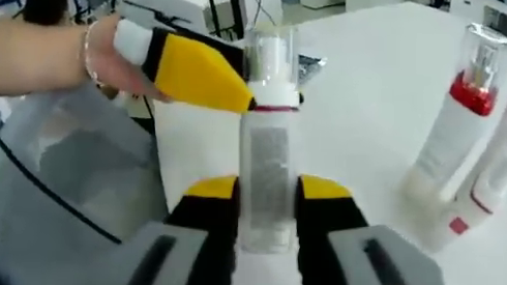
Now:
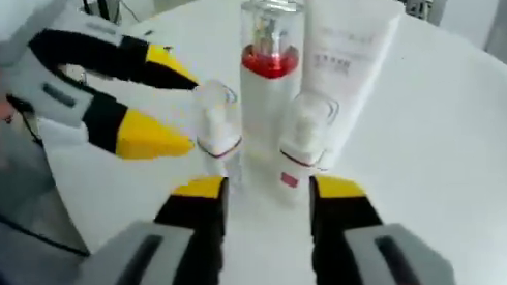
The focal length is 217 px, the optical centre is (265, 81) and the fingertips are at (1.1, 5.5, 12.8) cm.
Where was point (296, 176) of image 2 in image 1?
[470, 222]
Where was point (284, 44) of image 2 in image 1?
[494, 78]
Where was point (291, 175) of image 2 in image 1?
[464, 221]
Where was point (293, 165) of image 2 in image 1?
[475, 209]
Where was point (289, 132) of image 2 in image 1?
[488, 173]
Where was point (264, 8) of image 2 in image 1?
[482, 38]
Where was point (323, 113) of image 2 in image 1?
out of view
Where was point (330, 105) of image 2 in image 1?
out of view
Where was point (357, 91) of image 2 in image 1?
out of view
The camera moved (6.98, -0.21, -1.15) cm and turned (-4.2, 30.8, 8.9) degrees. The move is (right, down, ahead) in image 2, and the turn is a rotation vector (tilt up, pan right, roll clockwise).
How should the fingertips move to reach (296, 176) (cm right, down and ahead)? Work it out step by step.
Same point in image 1: (470, 222)
Lens distortion: too large to triangulate
Depth ≈ 15.2 cm
Right of the camera ≈ 2.4 cm
Down from the camera ≈ 7.2 cm
Offset = (right, down, depth) - fingertips = (2.4, 7.2, 15.2) - (1.1, 5.5, 12.8) = (1.3, 1.7, 2.4) cm
Would closing now pinch that exact spot? no
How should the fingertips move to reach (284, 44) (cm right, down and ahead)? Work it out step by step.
Same point in image 1: (494, 78)
Lens distortion: too large to triangulate
Depth ≈ 14.9 cm
Right of the camera = (x - centre x) * depth / focal length = (284 - 265) * 14.9 / 217 = 1.3 cm
Down from the camera = (y - centre y) * depth / focal length = (44 - 81) * 14.9 / 217 = -2.5 cm
Offset = (right, down, depth) - fingertips = (1.3, -2.5, 14.9) - (1.1, 5.5, 12.8) = (0.2, -8.0, 2.1) cm
Would closing now pinch that exact spot? no
